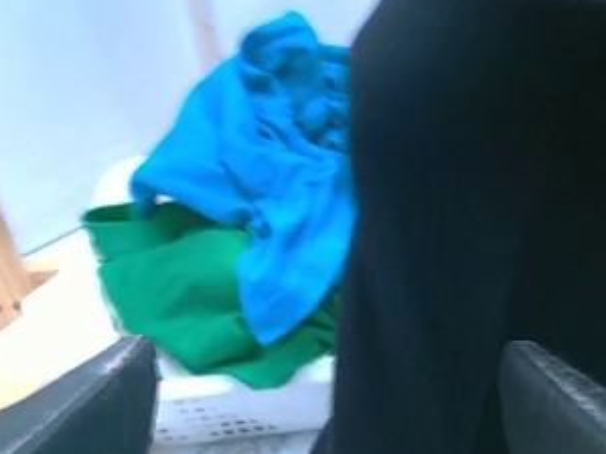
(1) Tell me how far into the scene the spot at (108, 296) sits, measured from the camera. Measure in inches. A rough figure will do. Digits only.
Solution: 21
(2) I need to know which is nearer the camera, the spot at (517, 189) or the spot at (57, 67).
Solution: spot at (517, 189)
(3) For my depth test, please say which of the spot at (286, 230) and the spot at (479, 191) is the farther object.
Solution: spot at (286, 230)
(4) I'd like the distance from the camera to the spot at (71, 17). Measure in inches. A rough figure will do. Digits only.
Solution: 28
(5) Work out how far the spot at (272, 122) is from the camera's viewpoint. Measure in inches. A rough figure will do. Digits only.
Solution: 21
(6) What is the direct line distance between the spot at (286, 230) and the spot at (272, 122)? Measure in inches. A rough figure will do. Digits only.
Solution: 4
